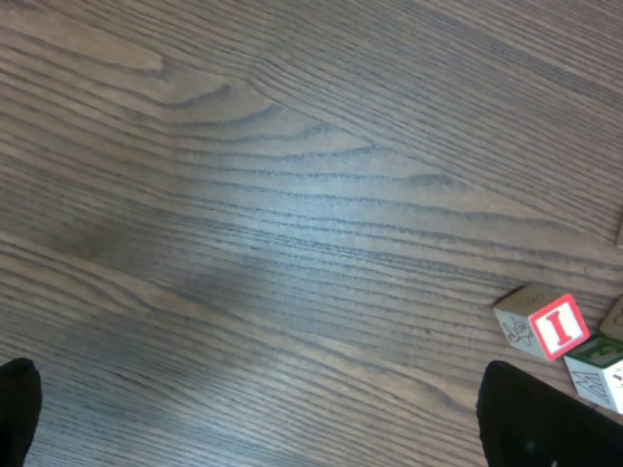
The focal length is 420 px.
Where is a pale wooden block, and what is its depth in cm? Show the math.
Location: (539, 313)
Opposite edges: (525, 287), (559, 355)
Apparent size = sqrt((559 - 525)^2 + (355 - 287)^2) = 76 px
Physical size ≈ 4.3 cm
Distance from the camera = focal length * physical size / apparent size = 420 * 4.3 / 76 = 23.8 cm
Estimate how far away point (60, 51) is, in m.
0.23
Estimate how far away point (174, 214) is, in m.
0.24
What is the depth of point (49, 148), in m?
0.23
